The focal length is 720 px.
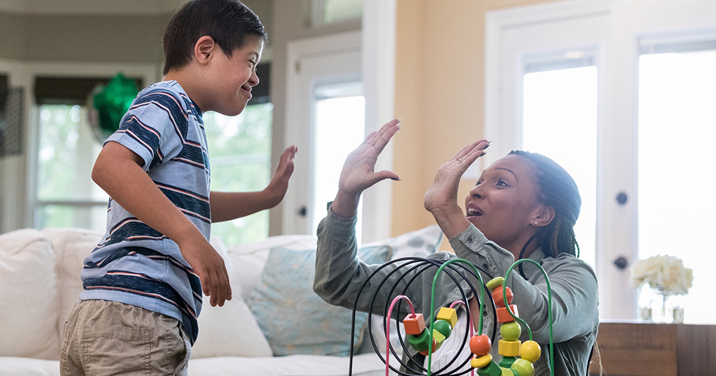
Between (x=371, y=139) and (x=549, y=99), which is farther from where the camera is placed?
(x=549, y=99)

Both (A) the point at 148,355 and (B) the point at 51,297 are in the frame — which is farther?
(B) the point at 51,297

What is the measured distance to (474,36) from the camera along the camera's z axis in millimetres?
4268

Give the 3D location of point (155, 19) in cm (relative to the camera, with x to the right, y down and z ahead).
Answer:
(-188, -156, 665)

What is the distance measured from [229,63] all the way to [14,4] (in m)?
6.17

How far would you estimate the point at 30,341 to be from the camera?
7.77 feet

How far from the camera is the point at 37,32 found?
6612 mm

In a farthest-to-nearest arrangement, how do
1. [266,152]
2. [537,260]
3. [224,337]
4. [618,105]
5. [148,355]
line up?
[266,152] → [618,105] → [224,337] → [537,260] → [148,355]

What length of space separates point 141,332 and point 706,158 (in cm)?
311

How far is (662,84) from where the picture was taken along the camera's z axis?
364cm

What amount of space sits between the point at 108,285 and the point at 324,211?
385 cm

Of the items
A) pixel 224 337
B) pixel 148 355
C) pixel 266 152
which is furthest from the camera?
pixel 266 152

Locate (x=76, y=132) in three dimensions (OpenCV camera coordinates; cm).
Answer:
(-258, -51, 656)

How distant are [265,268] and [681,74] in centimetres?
228

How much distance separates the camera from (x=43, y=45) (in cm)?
660

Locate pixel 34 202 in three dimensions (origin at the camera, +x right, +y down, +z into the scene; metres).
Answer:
(-2.93, 0.13, 6.49)

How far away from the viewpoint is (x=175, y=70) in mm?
1315

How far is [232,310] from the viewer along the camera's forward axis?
258 cm

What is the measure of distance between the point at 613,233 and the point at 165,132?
3.04 meters

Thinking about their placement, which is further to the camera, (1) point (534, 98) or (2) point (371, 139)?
(1) point (534, 98)

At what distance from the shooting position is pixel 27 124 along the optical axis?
6480 millimetres

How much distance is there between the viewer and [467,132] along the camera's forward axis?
427 cm

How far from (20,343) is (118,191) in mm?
1548
